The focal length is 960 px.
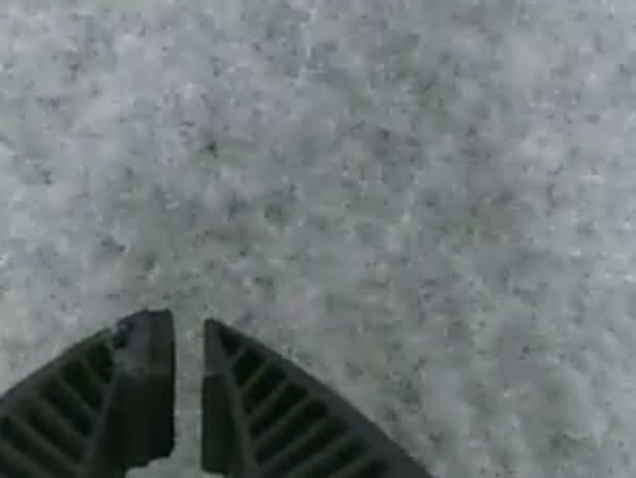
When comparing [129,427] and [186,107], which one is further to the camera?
[186,107]

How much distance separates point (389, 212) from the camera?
5.51 inches

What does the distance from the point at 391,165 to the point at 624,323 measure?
40mm

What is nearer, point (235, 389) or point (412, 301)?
point (235, 389)

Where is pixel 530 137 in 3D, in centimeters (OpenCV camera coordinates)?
(3.1, -1.5, 14.2)

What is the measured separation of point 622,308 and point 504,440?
0.025m

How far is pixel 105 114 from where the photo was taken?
0.137 metres

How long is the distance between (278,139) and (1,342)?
0.160 ft

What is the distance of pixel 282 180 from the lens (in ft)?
0.455

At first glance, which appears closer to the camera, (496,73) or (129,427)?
(129,427)

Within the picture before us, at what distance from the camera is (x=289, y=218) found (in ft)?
0.455

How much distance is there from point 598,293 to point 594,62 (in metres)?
0.034

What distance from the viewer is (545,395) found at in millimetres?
141

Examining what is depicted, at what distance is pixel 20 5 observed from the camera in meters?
0.136

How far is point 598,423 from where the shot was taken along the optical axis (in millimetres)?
141

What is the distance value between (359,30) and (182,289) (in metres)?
0.046

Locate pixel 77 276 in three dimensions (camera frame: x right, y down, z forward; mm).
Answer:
(-34, 5, 136)

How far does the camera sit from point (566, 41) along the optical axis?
0.143m

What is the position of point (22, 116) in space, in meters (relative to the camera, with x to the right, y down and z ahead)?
(-0.043, -0.018, 0.135)

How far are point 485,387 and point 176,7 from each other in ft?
0.232

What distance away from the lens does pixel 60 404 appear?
11.1cm
